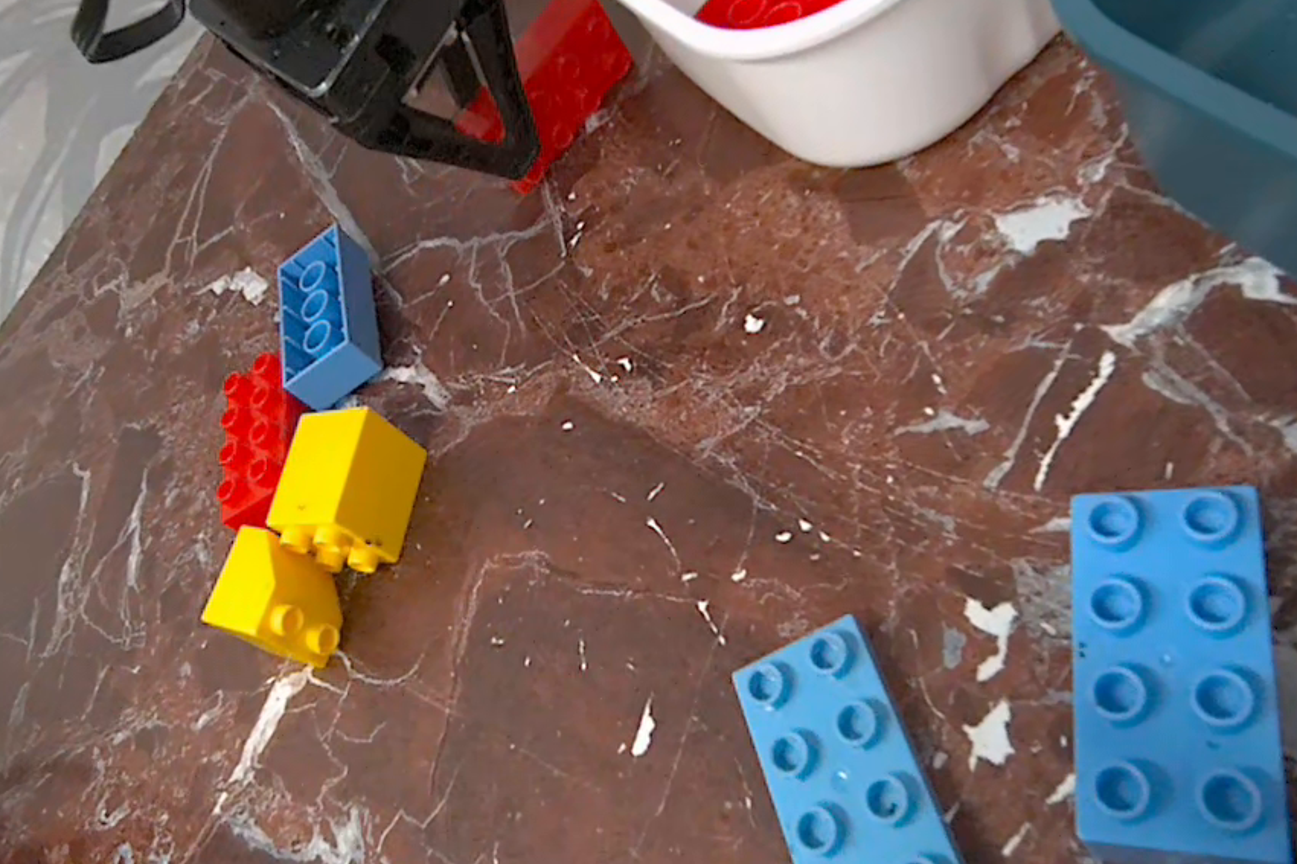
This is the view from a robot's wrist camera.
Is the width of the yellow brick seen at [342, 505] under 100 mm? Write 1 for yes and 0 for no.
1

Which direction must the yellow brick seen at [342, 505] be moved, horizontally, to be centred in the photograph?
right

